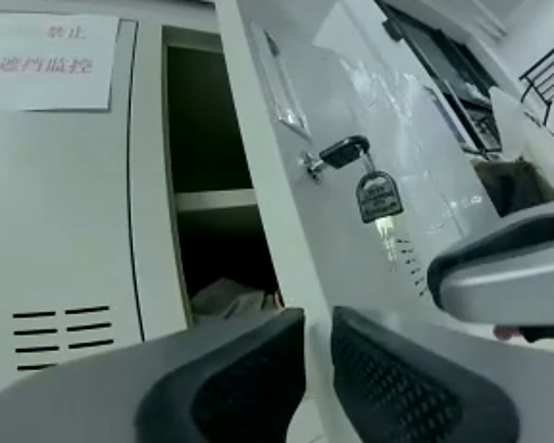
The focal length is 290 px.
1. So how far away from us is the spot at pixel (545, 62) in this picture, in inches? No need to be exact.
148
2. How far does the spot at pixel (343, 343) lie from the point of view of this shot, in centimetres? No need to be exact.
10
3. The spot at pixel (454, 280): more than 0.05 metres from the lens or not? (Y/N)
Y
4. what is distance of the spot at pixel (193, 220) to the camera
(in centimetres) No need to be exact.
33
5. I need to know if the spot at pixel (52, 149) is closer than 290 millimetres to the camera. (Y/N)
Y
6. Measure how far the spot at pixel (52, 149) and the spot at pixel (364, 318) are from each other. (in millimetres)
261
